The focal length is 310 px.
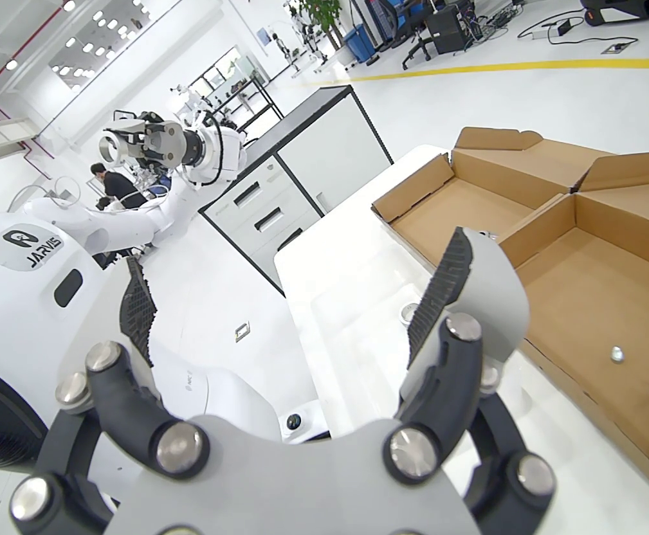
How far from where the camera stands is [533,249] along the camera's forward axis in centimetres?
50.5

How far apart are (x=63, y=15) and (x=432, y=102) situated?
19.224 ft

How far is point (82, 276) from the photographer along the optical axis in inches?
15.39

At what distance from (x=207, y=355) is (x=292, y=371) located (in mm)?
856

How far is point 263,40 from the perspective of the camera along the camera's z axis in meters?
4.994

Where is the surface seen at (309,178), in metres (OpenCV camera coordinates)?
(-0.067, -0.327, 1.130)

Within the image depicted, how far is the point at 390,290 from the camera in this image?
63.1 cm

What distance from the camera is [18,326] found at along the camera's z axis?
0.288 meters

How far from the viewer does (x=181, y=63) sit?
501.2 cm

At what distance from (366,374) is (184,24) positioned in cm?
656.6

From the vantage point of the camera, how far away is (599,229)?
1.511 ft

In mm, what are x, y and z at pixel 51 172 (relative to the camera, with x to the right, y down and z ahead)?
(-5080, -1730, 5146)

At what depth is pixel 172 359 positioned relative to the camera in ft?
1.686

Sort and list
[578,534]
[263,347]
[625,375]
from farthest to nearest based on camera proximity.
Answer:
[263,347]
[625,375]
[578,534]

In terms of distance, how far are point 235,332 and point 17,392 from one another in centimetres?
185.3

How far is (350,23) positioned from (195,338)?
4.727m

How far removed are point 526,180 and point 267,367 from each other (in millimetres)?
1503

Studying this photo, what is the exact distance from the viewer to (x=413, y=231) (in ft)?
2.293

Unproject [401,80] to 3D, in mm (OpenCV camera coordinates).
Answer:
(929, -2295, 3656)

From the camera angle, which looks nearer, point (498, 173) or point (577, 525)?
point (577, 525)

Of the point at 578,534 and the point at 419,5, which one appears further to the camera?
the point at 419,5

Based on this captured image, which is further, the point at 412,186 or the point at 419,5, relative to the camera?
the point at 419,5

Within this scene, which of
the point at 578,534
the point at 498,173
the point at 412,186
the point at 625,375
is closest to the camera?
the point at 578,534
